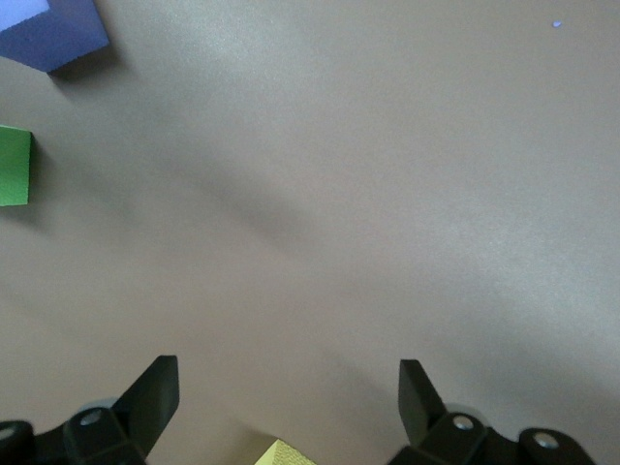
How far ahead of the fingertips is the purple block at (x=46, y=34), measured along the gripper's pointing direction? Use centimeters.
About 10.1 cm.

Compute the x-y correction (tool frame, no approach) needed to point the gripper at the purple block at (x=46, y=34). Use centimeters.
Left 16.8 cm / up 18.9 cm.

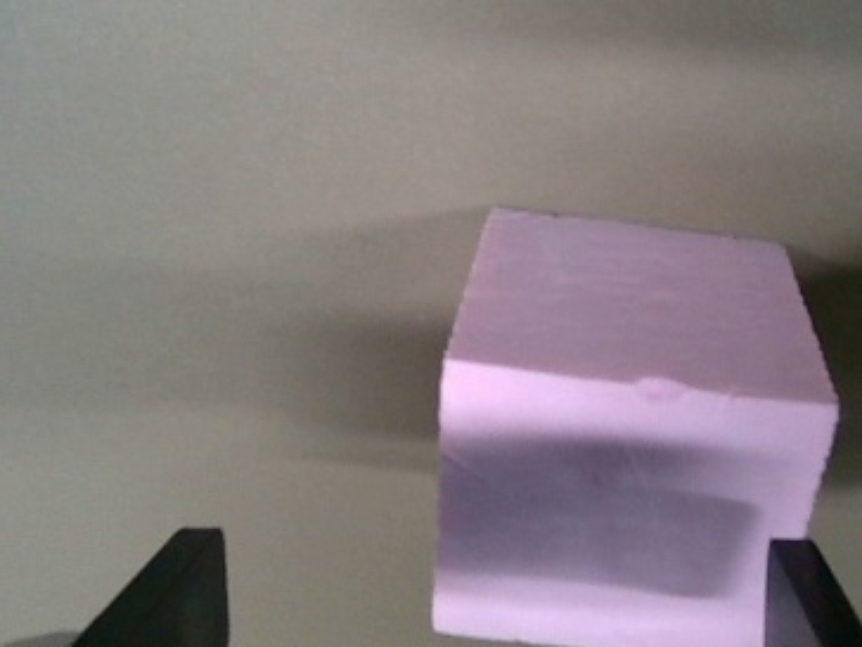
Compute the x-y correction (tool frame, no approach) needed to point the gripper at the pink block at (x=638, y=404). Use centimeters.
Right 2.3 cm / up 3.8 cm.

